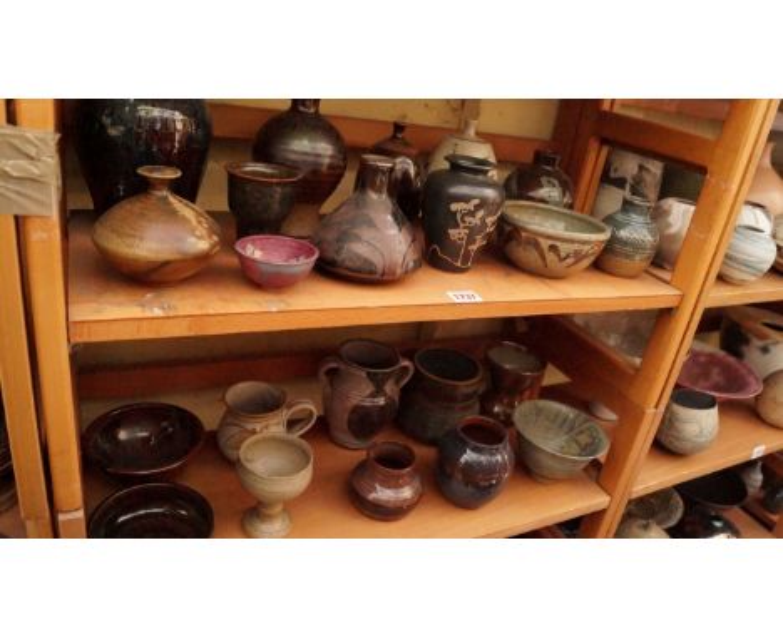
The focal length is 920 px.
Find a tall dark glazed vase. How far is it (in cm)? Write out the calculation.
Pixel: (139, 144)
Opposite edges: (77, 153), (211, 136)
Size in the image = √((211 - 77)² + (153 - 136)²) = 135 px
Physical size ≈ 16.3 cm
Depth = focal length × physical size / size in the image = 920 × 16.3 / 135 = 111.1 cm
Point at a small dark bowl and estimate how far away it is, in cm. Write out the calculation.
Pixel: (153, 514)
Opposite edges: (91, 517), (211, 511)
Size in the image = √((211 - 91)² + (517 - 511)²) = 120 px
Physical size ≈ 17.0 cm
Depth = focal length × physical size / size in the image = 920 × 17.0 / 120 = 130.3 cm
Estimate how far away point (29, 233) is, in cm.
92.8
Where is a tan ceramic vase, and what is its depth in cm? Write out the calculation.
Pixel: (156, 233)
Opposite edges: (92, 230), (220, 236)
Size in the image = √((220 - 92)² + (236 - 230)²) = 128 px
Physical size ≈ 14.4 cm
Depth = focal length × physical size / size in the image = 920 × 14.4 / 128 = 103.5 cm
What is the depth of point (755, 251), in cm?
143.1
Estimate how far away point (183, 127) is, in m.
1.119
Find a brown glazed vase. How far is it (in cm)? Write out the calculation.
Pixel: (368, 231)
Opposite edges: (365, 281), (372, 154)
Size in the image = √((372 - 365)² + (281 - 154)²) = 127 px
Physical size ≈ 16.1 cm
Depth = focal length × physical size / size in the image = 920 × 16.1 / 127 = 116.6 cm
